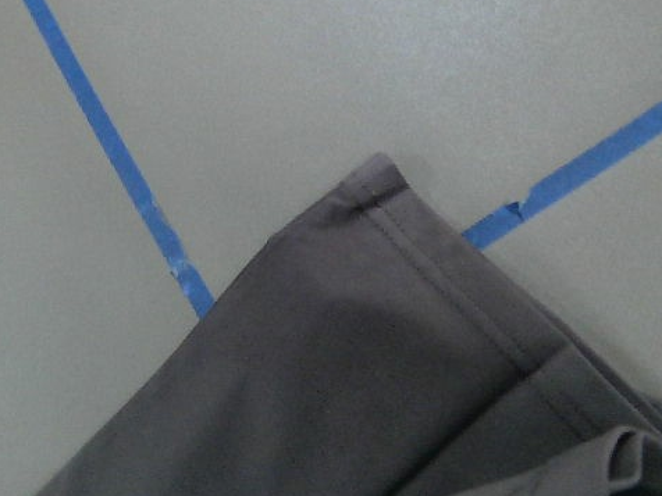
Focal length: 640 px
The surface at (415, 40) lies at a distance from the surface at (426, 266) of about 94 mm.
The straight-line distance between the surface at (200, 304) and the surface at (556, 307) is 144 mm.
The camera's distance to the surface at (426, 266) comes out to 250 mm.
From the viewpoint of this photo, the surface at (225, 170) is 281 mm away.
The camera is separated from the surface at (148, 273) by 284 mm.
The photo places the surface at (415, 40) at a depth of 266 mm.
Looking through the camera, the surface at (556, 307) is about 236 mm away.
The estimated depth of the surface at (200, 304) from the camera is 275 mm.
